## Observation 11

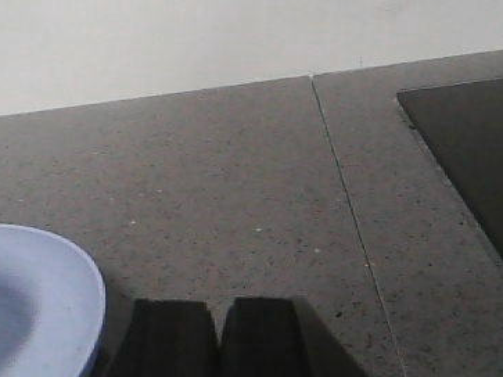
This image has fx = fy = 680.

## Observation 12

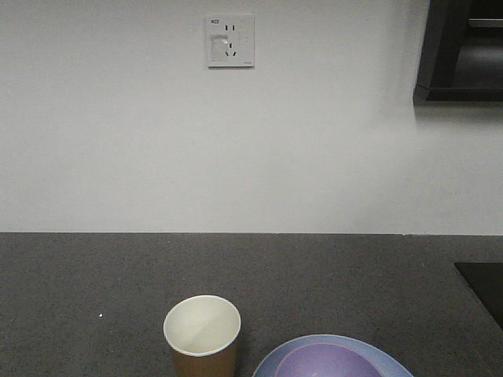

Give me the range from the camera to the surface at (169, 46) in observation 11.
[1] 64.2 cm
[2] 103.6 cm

[1]

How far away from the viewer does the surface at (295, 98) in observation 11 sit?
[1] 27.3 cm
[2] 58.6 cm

[2]

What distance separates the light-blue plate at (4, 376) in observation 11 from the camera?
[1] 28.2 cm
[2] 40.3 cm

[1]

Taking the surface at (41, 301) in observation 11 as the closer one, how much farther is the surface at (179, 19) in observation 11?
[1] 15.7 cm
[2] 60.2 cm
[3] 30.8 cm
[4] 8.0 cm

[3]

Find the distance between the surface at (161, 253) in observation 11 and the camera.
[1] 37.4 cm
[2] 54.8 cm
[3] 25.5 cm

[1]

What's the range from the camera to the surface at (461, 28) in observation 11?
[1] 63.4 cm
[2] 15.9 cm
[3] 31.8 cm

[1]

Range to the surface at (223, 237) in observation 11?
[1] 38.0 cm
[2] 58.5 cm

[1]

